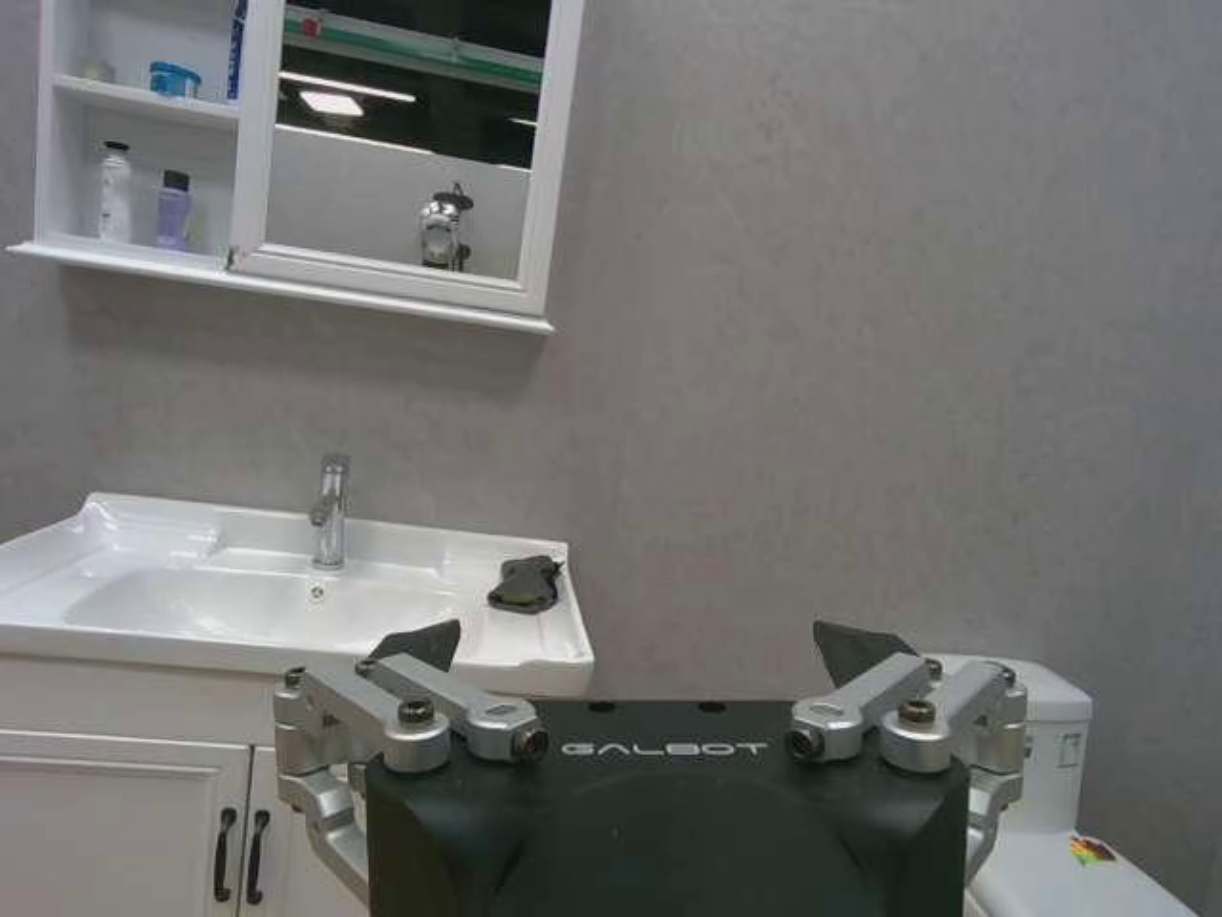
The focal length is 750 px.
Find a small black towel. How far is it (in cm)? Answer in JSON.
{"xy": [526, 583], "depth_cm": 110.6}
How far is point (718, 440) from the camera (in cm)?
125.0
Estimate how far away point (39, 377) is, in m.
1.114
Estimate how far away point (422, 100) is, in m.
1.056
